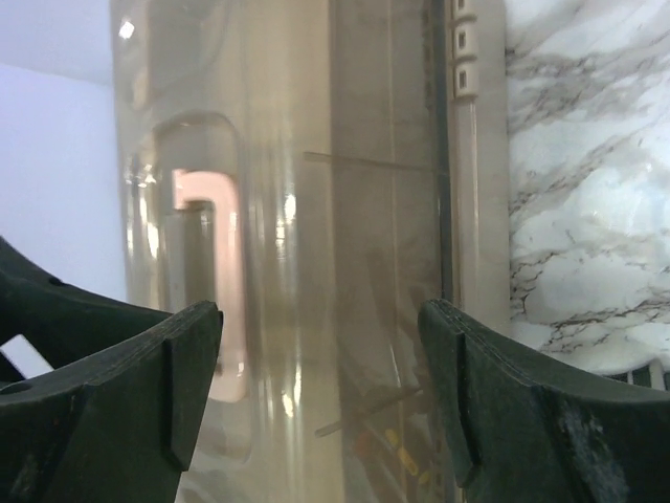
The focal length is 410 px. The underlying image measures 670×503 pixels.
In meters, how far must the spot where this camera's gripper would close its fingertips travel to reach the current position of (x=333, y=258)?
0.03

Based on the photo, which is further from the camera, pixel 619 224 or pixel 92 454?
pixel 619 224

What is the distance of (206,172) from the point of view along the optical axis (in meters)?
0.20

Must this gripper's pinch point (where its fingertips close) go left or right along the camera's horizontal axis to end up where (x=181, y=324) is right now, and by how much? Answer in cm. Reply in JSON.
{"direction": "left", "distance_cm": 3.8}

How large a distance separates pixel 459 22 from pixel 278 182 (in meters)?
0.14

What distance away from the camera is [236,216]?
18.2 centimetres

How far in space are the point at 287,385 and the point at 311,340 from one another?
22 mm

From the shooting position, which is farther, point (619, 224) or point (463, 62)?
point (619, 224)

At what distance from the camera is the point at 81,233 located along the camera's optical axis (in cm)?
74.7

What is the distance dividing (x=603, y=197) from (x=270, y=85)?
227 millimetres

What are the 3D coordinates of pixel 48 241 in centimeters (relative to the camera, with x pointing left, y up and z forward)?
(50.6, 2.1, 71.1)

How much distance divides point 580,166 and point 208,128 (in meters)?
0.24

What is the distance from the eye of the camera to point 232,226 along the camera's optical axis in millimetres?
184

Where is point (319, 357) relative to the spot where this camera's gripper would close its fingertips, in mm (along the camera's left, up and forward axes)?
(2, -25, 26)

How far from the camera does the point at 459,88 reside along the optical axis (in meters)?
0.21

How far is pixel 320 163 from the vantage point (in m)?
0.17

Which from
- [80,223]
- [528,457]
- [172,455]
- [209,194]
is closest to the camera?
[528,457]

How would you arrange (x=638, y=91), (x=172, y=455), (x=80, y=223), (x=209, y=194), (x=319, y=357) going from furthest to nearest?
(x=80, y=223), (x=638, y=91), (x=209, y=194), (x=319, y=357), (x=172, y=455)

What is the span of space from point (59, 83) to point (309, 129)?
0.79 meters

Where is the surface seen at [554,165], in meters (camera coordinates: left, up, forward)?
(-0.151, 0.062, 0.285)

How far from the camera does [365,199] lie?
18.7 cm

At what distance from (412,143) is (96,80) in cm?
78.1

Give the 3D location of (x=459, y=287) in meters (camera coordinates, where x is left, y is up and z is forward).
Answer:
(-0.068, -0.019, 0.232)

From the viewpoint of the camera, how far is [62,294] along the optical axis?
7.34 inches

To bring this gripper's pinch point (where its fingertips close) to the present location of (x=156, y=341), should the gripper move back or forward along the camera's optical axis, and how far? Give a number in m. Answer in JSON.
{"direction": "back", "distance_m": 0.047}

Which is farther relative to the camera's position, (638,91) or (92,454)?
(638,91)

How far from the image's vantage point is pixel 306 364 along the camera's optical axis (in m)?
0.17
